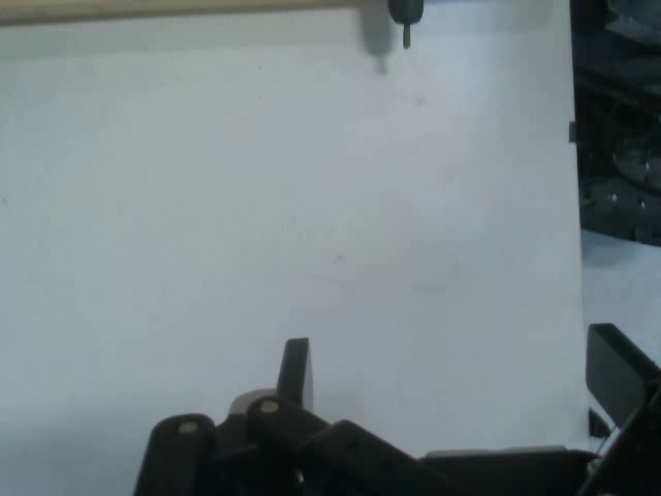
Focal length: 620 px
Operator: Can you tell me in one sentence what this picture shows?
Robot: A black robot gripper is open over a mostly bare white surface, with a dark object with a thin tip at the top, a strip of light wood along the upper edge and dark equipment on the right.
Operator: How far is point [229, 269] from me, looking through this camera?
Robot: 34.7 cm
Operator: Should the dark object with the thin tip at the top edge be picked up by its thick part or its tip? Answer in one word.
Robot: Thick
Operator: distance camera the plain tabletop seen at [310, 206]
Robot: 35.3 cm
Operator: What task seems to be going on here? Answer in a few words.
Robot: Unclear; gripper over a mostly empty surface
